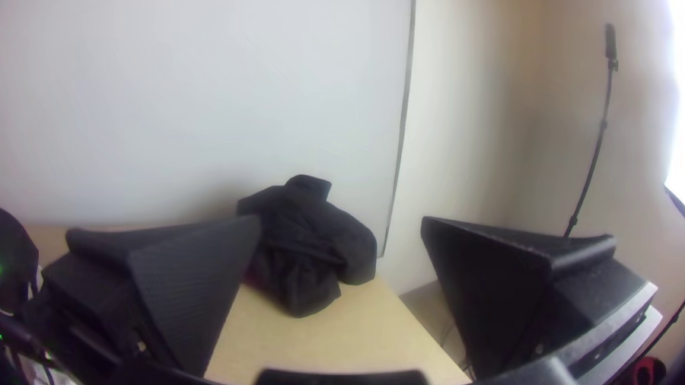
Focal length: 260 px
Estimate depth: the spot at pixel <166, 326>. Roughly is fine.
I'd say 49mm.
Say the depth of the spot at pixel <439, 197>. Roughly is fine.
The spot at pixel <439, 197> sits about 1062mm away.
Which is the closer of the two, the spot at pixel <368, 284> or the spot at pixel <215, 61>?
I'd say the spot at pixel <368, 284>.
